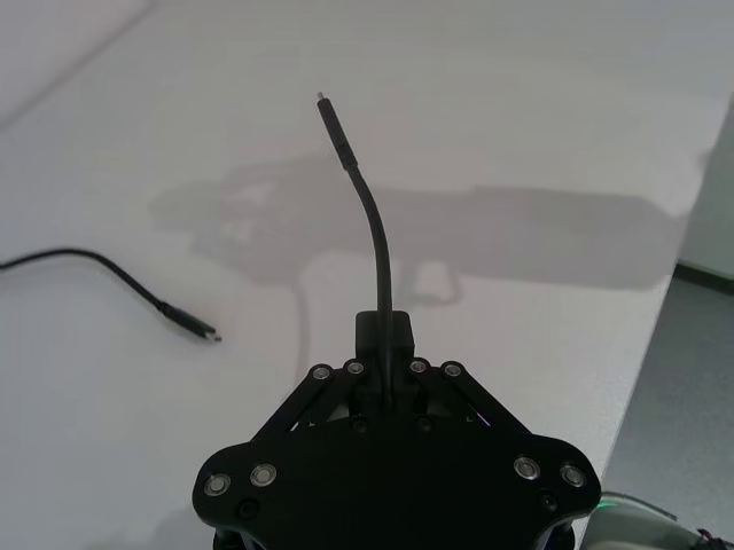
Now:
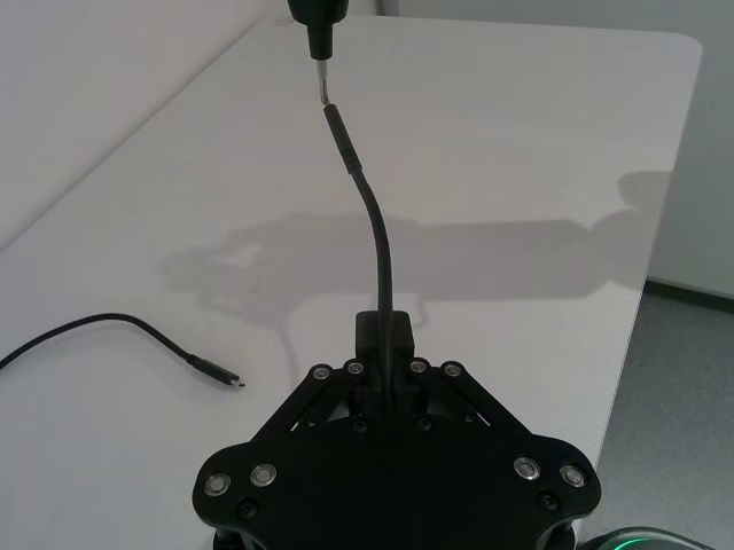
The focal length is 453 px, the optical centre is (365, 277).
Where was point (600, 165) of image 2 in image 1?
[638, 133]
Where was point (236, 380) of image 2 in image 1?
[212, 333]
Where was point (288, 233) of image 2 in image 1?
[283, 173]
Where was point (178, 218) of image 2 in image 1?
[159, 145]
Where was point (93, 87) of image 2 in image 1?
out of view
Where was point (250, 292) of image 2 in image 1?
[235, 236]
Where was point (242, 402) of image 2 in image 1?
[218, 357]
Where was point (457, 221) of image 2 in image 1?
[473, 179]
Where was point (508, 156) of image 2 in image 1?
[537, 112]
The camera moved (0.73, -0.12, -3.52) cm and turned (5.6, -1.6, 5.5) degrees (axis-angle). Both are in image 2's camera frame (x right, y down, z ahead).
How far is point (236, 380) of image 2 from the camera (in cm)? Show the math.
Same point in image 1: (212, 333)
Lens distortion: small
With the camera's turn undone = (212, 333) rotated by (-5.6, 1.6, -5.5) degrees = (232, 392)
Shift in y = 392 - 380 = 12 px
Pixels from centre = 392 - 277 = 115 px
Depth = (focal length * move down - pixels from centre * move ahead) / shift = (453 * (-0.12) - 115 * (-3.52)) / 12 = (-54.36 - (-404.8)) / 12 = 350.44 / 12 = 29.2 cm
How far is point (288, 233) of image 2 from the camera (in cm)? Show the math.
Same point in image 1: (283, 173)
Lens distortion: small
With the camera's turn undone = (283, 173) rotated by (-5.6, 1.6, -5.5) degrees = (290, 227)
Shift in y = 227 - 233 = -6 px, too small to triangulate
Estimated depth ~ 36.5 cm
